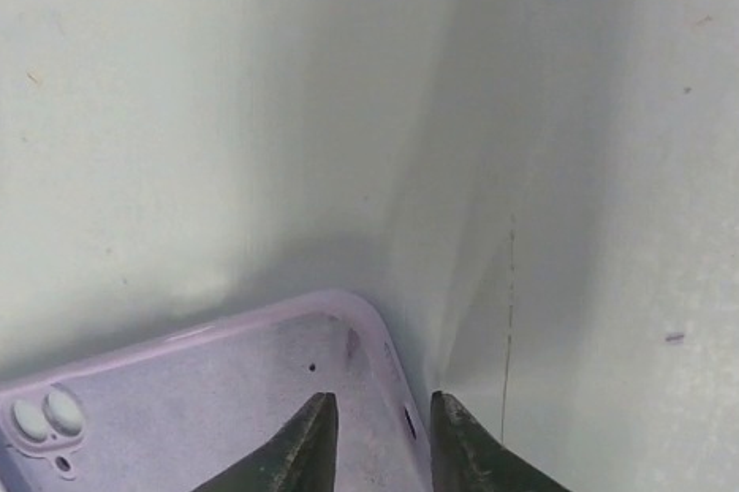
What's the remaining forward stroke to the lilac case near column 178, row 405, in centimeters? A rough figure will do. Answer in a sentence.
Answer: The along-axis distance from the fingertips to the lilac case near column 178, row 405 works out to 2 centimeters.
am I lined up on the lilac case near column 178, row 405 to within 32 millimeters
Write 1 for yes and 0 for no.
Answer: 0
